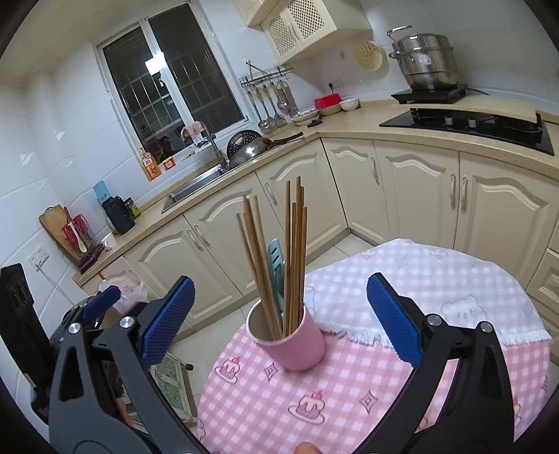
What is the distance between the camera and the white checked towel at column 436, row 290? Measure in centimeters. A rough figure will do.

About 27 centimeters.

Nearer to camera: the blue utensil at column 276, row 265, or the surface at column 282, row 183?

The blue utensil at column 276, row 265.

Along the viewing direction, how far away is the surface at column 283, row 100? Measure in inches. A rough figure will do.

About 61 inches.

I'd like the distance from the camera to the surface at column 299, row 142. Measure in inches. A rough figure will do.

About 45 inches.

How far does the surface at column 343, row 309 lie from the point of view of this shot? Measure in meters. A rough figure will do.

About 0.32 meters.

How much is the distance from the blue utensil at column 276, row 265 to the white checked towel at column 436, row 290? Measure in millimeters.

About 262 millimeters.

